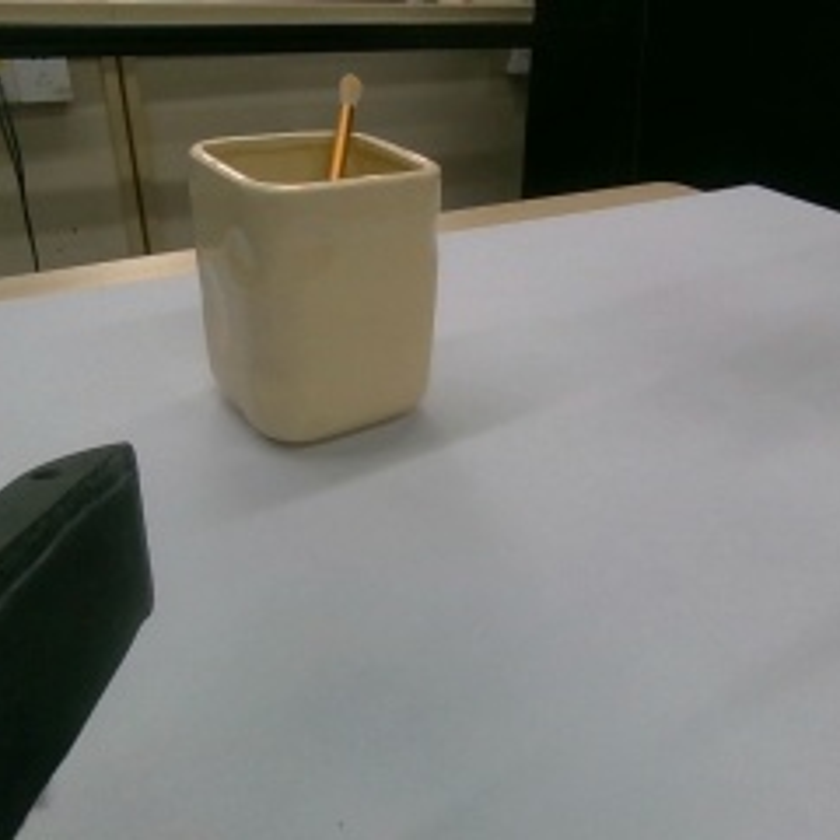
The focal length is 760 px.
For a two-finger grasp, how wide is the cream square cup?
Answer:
It's about 3.8 in across.
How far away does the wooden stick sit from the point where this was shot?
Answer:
Close to 13.0 in.
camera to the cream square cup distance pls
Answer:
I'd say 10.9 in.
